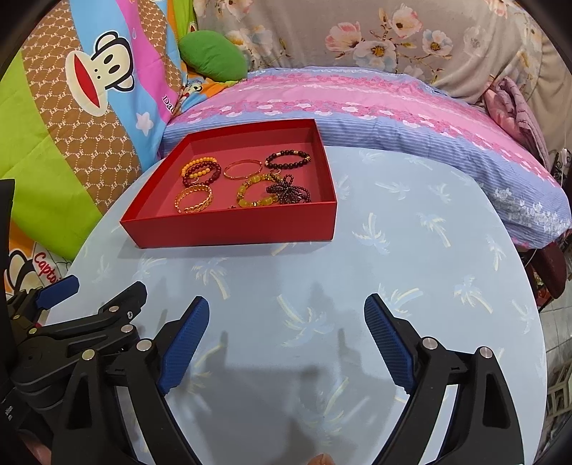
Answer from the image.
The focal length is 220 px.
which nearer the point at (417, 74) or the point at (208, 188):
the point at (208, 188)
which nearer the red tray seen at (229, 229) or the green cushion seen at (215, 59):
the red tray
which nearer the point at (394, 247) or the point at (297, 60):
the point at (394, 247)
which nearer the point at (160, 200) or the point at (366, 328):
the point at (366, 328)
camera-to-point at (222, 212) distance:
19 centimetres
